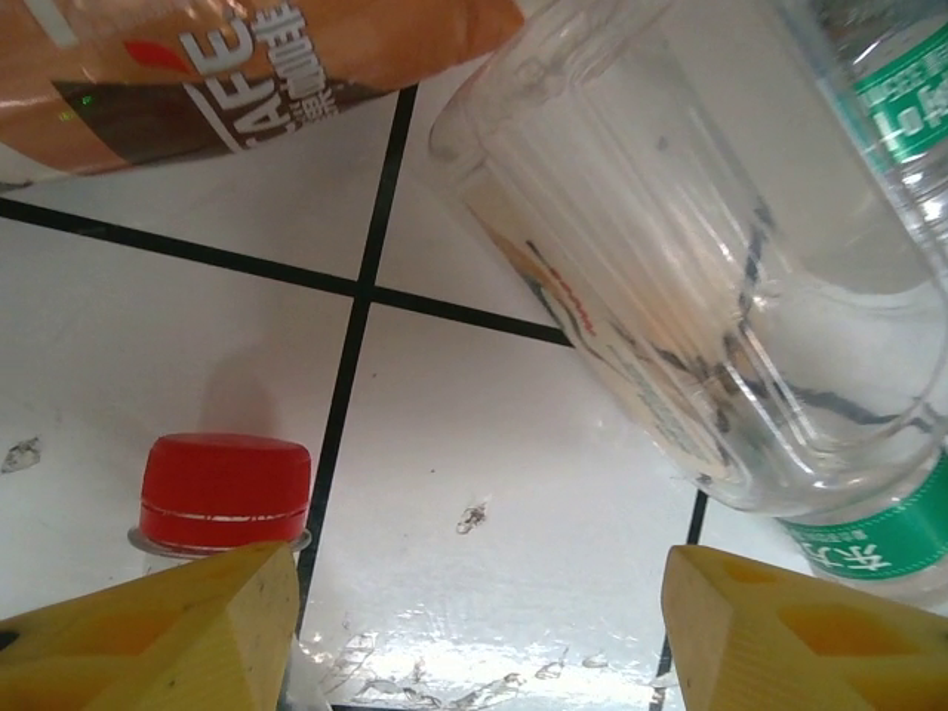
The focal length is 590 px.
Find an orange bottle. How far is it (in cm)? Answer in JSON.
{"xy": [267, 59], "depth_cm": 8.9}
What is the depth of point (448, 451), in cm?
14.3
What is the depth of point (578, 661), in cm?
15.3
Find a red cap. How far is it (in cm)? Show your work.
Position in the image: (225, 486)
Endpoints: (141, 491), (309, 498)
Apparent span = sqrt((309 - 141)^2 + (498 - 491)^2) = 168 px
True span: about 3.0 cm
Depth = focal length * true span / apparent span = 590 * 3.0 / 168 = 10.5 cm
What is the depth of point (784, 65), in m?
0.110
